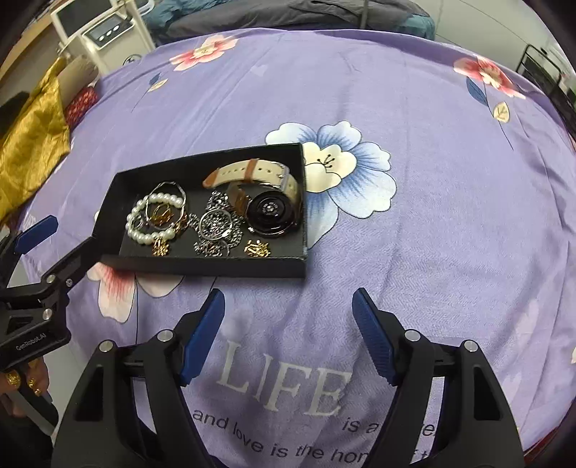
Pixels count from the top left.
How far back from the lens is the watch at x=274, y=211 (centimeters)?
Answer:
17.8 cm
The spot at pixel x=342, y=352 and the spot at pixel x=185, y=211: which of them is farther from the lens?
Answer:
the spot at pixel x=185, y=211
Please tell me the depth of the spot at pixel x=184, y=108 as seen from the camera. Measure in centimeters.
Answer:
27.1 cm
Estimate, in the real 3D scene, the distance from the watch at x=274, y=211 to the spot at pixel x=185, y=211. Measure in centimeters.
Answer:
8.8 cm
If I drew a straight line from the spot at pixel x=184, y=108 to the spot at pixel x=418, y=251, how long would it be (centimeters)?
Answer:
35.1 cm
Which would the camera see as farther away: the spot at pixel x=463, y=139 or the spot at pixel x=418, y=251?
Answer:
the spot at pixel x=463, y=139
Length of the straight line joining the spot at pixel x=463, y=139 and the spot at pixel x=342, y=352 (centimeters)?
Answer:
26.0 cm
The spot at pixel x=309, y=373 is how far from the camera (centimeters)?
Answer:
12.8 cm
